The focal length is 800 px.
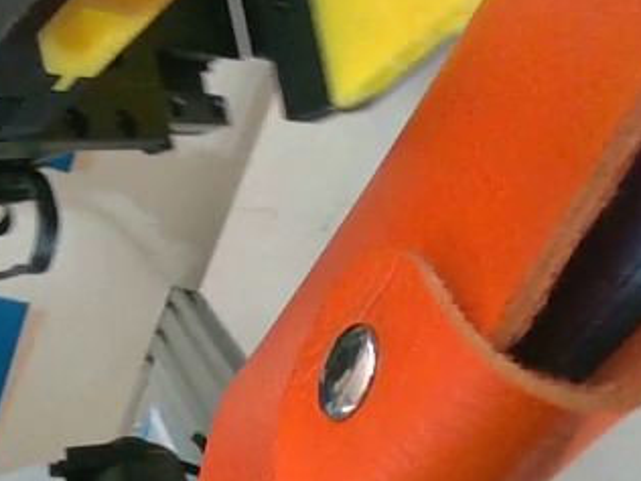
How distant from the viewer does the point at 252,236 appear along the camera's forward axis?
2.102 feet

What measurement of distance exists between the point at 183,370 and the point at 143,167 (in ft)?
0.59

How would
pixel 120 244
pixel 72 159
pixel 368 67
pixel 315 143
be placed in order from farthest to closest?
pixel 120 244 > pixel 72 159 > pixel 315 143 > pixel 368 67

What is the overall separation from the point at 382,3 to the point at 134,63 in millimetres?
70

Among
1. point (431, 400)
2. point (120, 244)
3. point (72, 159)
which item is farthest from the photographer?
point (120, 244)

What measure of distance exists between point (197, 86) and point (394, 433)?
0.17 m

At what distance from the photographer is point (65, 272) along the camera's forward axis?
692mm

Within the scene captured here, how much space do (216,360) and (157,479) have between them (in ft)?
0.71

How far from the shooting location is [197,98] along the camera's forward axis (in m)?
0.22

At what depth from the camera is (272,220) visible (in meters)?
0.62

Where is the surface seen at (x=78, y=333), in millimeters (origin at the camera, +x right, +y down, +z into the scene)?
(-225, 86, 719)

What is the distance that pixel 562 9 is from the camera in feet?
0.26

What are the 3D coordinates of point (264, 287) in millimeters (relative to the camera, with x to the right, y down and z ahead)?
(-43, 36, 604)

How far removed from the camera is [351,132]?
0.55 meters

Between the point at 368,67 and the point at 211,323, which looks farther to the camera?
the point at 211,323

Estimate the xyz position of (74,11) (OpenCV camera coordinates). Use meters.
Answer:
(-0.035, -0.032, 0.113)

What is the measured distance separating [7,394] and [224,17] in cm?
58.8

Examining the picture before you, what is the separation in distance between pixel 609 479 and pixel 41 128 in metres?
0.27

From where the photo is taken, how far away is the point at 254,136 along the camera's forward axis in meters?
0.69

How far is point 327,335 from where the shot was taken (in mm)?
87

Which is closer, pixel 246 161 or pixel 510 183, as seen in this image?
pixel 510 183

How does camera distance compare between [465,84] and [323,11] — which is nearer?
[465,84]

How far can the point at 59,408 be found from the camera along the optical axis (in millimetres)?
738
